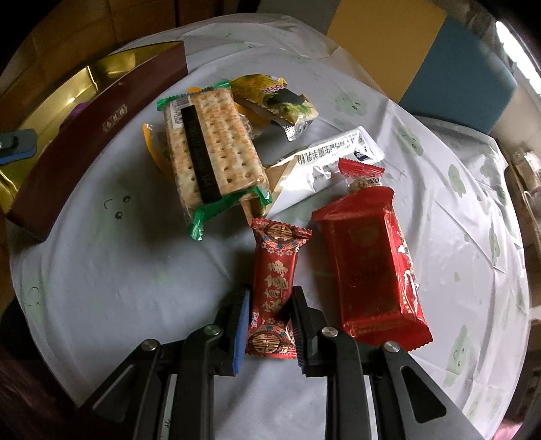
Measured from the camera, the farther of the yellow-green wrapper at 271,98 and the larger red packet at 372,271 is the yellow-green wrapper.
From the lens, the cracker packet at 210,149 is about 4.2 inches away.
From the lens, the spot at pixel 425,113 is about 20.1 inches away.
Along the camera's viewing axis, the spot at pixel 169,201 is 5.4 inches out.
From the camera's viewpoint, the closer of the small patterned red candy packet at 276,288 and the white sachet at 325,159 is the small patterned red candy packet.
From where the picture was taken, the spot at pixel 132,295 is about 4.4 inches away.
The estimated depth of the spot at pixel 195,83 from the camera is 7.6 inches.
The yellow-green wrapper at 271,98 and the white sachet at 325,159 sit about 2.8 inches from each other.
